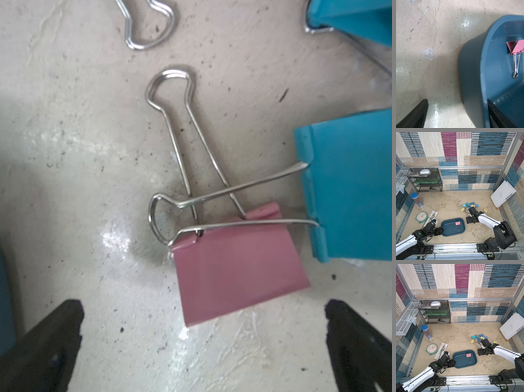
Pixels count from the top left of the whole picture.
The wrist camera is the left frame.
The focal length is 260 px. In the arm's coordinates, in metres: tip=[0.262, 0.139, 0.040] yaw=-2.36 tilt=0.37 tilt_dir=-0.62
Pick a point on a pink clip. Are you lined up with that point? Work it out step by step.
Pink clip: pixel (237, 274)
Going straight down, the gripper lands at: (206, 305)
Error right in the picture ~ 0.012 m
Error up in the picture ~ 0.012 m
Picture right, in the arm's axes = (cos(yaw), sin(yaw)) = (cos(-2.36), sin(-2.36)) = (-0.710, -0.704)
Picture up, in the arm's axes = (-sin(yaw), cos(yaw)) = (0.704, -0.710)
Move = error right * picture right + error up * picture up = 0.012 * (-0.710, -0.704) + 0.012 * (0.704, -0.710) = (0.000, -0.017) m
New position = tip + move = (0.262, 0.139) + (0.000, -0.017) = (0.262, 0.122) m
Length of the move = sqrt(0.000**2 + (-0.017)**2) = 0.017 m
Lined up (within 0.02 m)? 0.017 < 0.02, so yes
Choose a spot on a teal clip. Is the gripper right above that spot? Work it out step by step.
Teal clip: pixel (359, 187)
Going straight down, the gripper lands at: (206, 305)
Error right in the picture ~ 0.054 m
Error up in the picture ~ 0.046 m
Picture right, in the arm's axes = (cos(yaw), sin(yaw)) = (cos(-2.36), sin(-2.36)) = (-0.710, -0.704)
Picture up, in the arm's axes = (-sin(yaw), cos(yaw)) = (0.704, -0.710)
Move = error right * picture right + error up * picture up = 0.054 * (-0.710, -0.704) + 0.046 * (0.704, -0.710) = (-0.006, -0.071) m
New position = tip + move = (0.262, 0.139) + (-0.006, -0.071) = (0.256, 0.068) m
Length of the move = sqrt((-0.006)**2 + (-0.071)**2) = 0.071 m
Lined up (within 0.02 m)? 0.071 >= 0.02, so no
